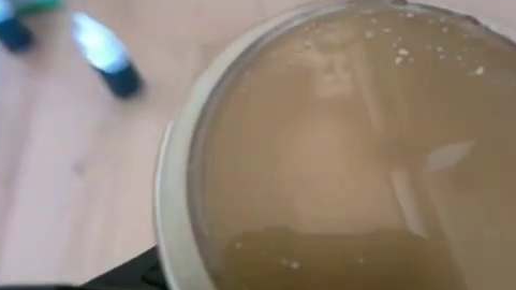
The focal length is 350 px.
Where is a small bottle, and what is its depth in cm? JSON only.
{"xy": [102, 49], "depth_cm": 17.6}
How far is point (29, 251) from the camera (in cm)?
15.8
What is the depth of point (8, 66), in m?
0.216
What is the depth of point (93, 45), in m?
0.173
